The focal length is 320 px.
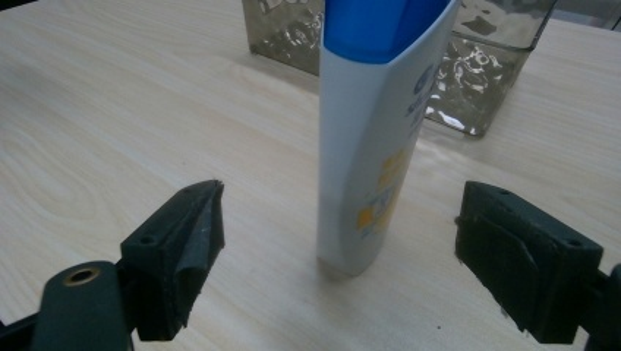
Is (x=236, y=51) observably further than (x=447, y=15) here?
Yes

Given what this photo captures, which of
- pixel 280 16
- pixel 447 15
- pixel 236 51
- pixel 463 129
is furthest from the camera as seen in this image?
pixel 236 51

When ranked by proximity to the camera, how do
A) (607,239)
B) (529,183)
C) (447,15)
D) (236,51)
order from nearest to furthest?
(447,15)
(607,239)
(529,183)
(236,51)

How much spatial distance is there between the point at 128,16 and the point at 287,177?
370 mm

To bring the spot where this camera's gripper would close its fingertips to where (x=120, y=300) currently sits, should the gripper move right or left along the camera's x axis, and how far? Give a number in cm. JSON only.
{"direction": "left", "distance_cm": 4.1}

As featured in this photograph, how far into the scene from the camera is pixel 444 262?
0.609 feet

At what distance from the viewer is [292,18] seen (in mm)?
288

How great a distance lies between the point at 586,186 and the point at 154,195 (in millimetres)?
303

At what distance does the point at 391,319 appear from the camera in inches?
6.47

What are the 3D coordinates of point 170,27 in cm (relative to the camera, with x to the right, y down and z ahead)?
(-17.8, -19.0, 40.4)

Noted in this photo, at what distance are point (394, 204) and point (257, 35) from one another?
25.7cm

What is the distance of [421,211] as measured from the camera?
0.210 metres

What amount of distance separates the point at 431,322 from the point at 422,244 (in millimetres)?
45

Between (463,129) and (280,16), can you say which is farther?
(280,16)

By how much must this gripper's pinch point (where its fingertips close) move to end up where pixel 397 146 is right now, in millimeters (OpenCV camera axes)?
(22, -17, 1)

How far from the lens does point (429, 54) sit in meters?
0.092

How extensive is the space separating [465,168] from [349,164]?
15.6 centimetres

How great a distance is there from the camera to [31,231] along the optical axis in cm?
20.2

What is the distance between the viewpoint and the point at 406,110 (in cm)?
10.2

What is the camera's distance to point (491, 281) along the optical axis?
3.27 inches

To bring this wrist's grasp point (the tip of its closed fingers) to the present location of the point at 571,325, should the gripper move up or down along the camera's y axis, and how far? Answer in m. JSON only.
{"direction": "down", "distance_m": 0.025}

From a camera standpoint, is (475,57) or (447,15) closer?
(447,15)

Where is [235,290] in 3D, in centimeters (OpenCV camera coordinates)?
(-4.1, 6.4, 17.6)

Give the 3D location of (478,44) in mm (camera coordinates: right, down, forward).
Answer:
(111, -87, 209)

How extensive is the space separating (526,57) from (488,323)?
0.166m

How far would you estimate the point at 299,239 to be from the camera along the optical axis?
19.6 cm

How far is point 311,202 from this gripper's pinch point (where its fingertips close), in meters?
0.104
